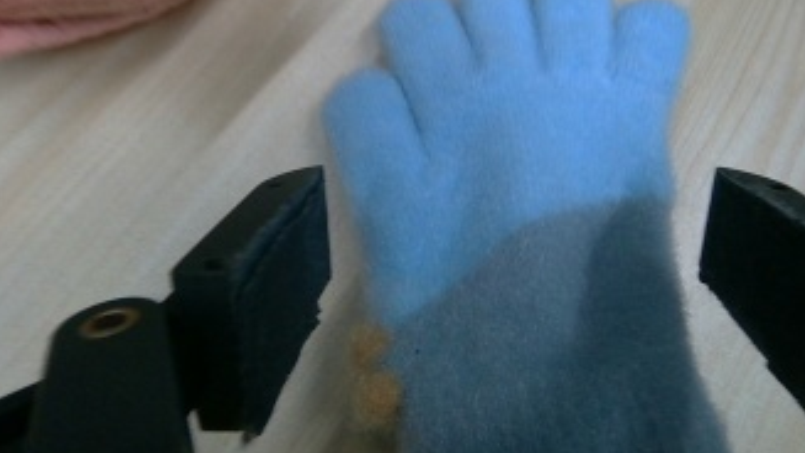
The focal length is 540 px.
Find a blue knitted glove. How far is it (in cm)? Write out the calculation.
Pixel: (498, 139)
Edge pixels: (363, 235), (669, 208)
Size in pixels = √((669 − 363)² + (235 − 208)²) = 307 px
Real size ≈ 6.3 cm
Depth = focal length × real size ÷ size in pixels = 540 × 6.3 ÷ 307 = 11.1 cm
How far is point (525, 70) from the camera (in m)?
0.126
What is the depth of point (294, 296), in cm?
7.9
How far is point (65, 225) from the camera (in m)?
0.120
